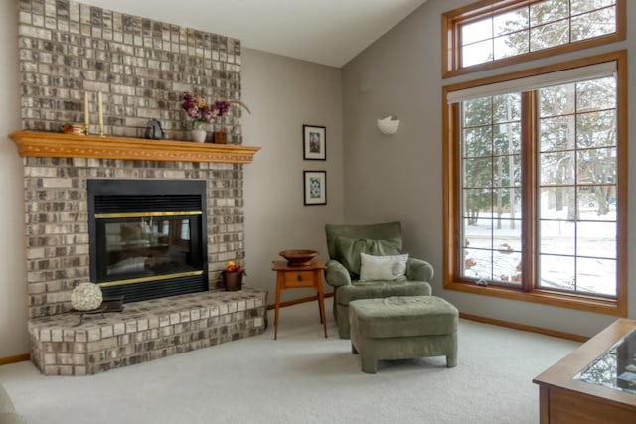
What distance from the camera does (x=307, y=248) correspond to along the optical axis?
539cm

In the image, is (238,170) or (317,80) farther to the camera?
(317,80)

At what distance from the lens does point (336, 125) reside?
565 cm

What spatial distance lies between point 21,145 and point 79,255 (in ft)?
3.05

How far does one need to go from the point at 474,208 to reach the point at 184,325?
9.57 feet

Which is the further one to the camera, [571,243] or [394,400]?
[571,243]

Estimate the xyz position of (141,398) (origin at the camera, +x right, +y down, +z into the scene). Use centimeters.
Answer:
(-109, 116, 283)

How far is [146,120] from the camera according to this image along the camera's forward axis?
404cm

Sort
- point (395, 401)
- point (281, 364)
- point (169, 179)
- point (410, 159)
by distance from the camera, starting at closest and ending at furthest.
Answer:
point (395, 401), point (281, 364), point (169, 179), point (410, 159)

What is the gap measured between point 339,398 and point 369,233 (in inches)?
87.9

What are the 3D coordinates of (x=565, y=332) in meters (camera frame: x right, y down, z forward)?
(2.07, 1.00, 3.82)

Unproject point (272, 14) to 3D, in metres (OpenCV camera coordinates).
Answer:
(-0.43, -1.86, 4.30)

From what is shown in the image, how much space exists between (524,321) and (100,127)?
3.96m

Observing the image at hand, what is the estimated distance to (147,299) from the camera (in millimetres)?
4035

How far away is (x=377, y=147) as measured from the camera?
5.27 meters

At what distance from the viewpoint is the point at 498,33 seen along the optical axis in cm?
429

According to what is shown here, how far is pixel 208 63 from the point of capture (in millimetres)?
4406

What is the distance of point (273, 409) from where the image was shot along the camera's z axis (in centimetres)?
265

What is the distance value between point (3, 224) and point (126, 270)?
0.97m

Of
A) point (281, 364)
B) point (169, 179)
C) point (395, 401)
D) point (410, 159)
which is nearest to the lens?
point (395, 401)

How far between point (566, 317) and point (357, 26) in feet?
11.3

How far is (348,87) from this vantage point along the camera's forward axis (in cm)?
561
